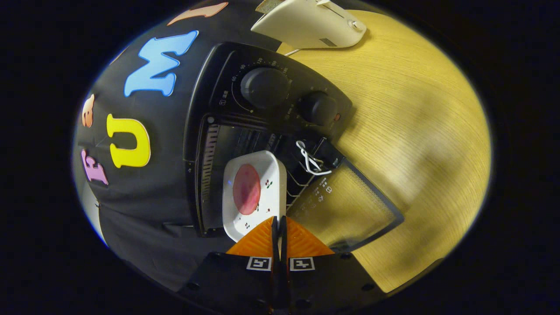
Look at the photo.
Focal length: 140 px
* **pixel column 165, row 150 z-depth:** 386 mm
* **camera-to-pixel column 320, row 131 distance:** 154 mm
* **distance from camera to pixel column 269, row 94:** 92 mm
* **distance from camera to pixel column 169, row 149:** 395 mm
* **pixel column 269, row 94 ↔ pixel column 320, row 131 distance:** 82 mm
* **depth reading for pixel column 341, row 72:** 177 mm
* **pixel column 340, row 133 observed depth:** 185 mm
